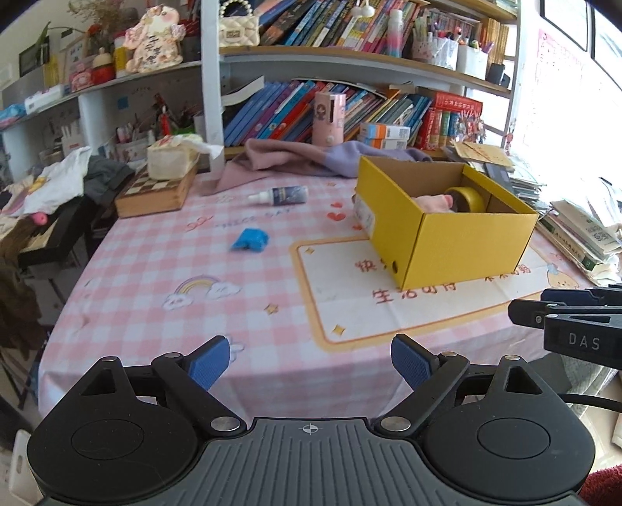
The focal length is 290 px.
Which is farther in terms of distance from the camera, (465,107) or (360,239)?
(465,107)

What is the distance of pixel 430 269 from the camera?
1.194ft

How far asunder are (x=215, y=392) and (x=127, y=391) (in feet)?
0.79

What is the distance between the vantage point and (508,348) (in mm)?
362

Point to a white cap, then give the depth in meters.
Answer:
(264,196), 0.540 meters

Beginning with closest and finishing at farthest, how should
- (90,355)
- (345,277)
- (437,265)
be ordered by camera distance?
(90,355)
(437,265)
(345,277)

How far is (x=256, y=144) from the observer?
649 mm

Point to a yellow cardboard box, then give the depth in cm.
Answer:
[462, 238], 33.8 cm

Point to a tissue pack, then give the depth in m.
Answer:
[170, 161], 0.514 m

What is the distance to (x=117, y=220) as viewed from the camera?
0.51 m

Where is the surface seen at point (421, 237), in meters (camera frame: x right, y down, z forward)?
(0.129, -0.037, 0.324)

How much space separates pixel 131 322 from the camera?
31.0 centimetres

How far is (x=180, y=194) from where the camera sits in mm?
527

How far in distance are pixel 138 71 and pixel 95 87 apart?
0.655 ft

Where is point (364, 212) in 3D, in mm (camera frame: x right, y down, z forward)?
(89, -95, 479)

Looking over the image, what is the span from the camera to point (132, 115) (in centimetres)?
76.7

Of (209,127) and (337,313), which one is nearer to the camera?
(337,313)

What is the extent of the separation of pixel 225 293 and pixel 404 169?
14.85 inches

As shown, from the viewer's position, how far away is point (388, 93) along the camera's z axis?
0.75 m

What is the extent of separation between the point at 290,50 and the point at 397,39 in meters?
0.31
